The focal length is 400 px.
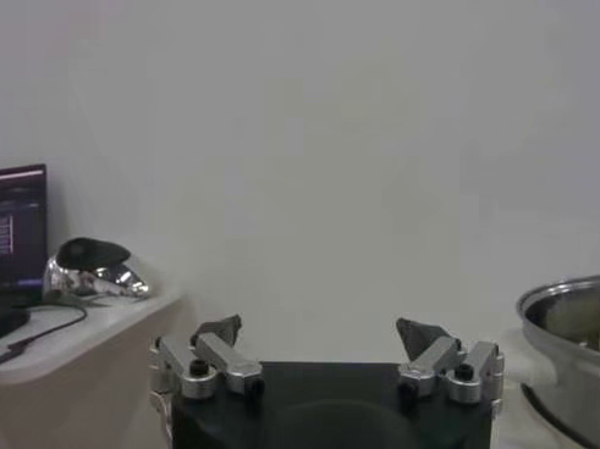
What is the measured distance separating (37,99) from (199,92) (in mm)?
367

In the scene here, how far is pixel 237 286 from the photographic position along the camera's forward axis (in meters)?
0.753

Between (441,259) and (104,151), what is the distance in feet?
2.217

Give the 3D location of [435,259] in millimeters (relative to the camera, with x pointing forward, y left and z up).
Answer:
(678, -229, -59)

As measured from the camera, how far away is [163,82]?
2.556 ft

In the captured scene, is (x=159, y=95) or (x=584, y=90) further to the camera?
(x=159, y=95)

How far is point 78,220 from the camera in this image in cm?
82.5

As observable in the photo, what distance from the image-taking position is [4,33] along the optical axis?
0.853 m

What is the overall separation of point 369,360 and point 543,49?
588 mm

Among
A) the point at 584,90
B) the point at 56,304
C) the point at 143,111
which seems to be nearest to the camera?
the point at 584,90

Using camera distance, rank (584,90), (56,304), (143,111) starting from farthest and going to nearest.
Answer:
1. (143,111)
2. (56,304)
3. (584,90)

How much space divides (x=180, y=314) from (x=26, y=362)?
35.5cm

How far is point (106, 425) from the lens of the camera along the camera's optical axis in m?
0.825

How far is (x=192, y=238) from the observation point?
77.1 centimetres

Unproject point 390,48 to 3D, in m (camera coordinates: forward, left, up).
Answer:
(0.690, -0.155, 0.301)

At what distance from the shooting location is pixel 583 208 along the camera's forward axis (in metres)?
0.632

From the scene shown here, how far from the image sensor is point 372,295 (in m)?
0.701

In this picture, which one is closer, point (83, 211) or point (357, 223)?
point (357, 223)

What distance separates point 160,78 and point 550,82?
68.6 centimetres

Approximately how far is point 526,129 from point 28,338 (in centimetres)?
77.7

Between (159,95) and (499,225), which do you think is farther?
(159,95)

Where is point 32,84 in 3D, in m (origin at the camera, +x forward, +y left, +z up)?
(0.843, 0.558, 0.291)

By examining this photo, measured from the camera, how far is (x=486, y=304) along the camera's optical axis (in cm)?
66.4
